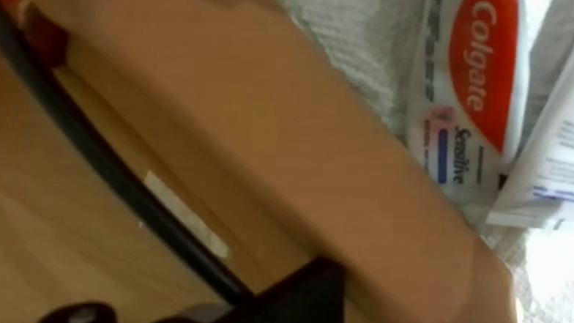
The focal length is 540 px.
<question>Estimate the extra distance from the camera to the spot at pixel 86,190 compared with the spot at pixel 414,252.
(a) 0.008 metres (b) 0.040 metres (c) 0.018 metres</question>
<answer>b</answer>
<question>How much is the distance from the spot at pixel 86,190 to the spot at pixel 414,252?
(a) 0.228 metres (b) 0.118 metres</question>
<answer>b</answer>
<question>Could you tell me how far apart the spot at pixel 449,116 and the spot at pixel 417,267 really are?
(a) 0.050 metres (b) 0.032 metres</question>
<answer>a</answer>
<question>What's the distance from my viewpoint to the spot at pixel 555,68?
(a) 0.118 metres (b) 0.166 metres</question>
<answer>b</answer>
<question>Estimate the distance that separates the spot at pixel 555,68 and the spot at pixel 552,236.
(a) 0.060 metres (b) 0.030 metres (c) 0.119 metres (d) 0.236 metres</question>
<answer>a</answer>
